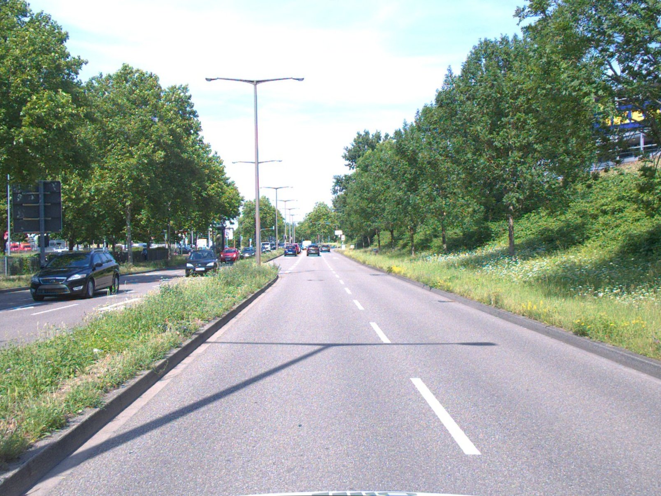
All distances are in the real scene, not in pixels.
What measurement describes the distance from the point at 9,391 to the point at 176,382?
1.97 metres

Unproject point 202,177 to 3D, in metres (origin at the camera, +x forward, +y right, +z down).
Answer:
(55.95, -10.74, -5.59)

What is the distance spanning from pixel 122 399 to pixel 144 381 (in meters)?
0.82

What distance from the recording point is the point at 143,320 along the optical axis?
11.5m

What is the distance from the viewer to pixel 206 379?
782cm

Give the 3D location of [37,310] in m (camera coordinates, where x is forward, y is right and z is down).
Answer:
(18.22, -8.01, 1.63)

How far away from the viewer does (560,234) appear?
113 feet

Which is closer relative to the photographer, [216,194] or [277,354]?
[277,354]

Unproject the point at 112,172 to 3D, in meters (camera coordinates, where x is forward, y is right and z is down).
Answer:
(53.32, -17.49, -5.71)

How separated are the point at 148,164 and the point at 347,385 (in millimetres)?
44456

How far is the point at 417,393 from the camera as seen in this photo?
719cm

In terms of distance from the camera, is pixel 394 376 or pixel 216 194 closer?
pixel 394 376

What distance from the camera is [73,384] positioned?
258 inches

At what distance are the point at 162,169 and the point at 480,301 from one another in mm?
41097

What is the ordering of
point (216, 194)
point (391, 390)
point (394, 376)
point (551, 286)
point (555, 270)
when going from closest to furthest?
point (391, 390) < point (394, 376) < point (551, 286) < point (555, 270) < point (216, 194)

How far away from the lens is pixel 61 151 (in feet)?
94.6

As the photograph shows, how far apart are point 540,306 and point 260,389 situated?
8.19 m

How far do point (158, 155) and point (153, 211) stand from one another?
12.7m

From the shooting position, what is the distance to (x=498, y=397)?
6982mm

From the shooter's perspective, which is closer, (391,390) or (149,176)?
(391,390)

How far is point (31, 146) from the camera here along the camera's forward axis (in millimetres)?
28374

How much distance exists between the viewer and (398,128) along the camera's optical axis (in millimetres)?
45113

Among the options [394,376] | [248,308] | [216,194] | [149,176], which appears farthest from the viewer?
[216,194]
